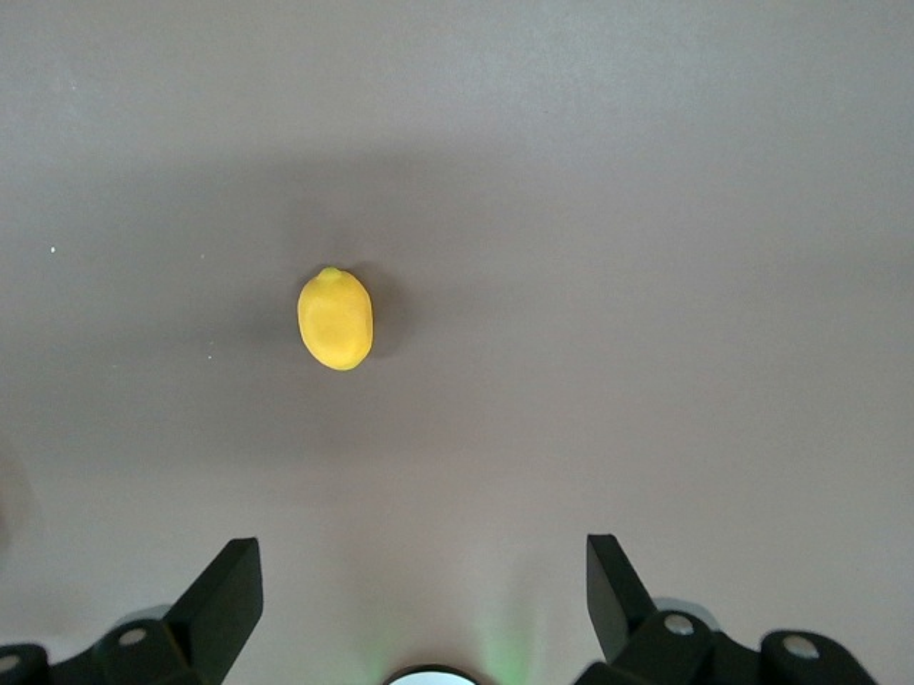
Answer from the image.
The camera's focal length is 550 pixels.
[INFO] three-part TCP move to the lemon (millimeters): left by 88, up by 60, forward by 294
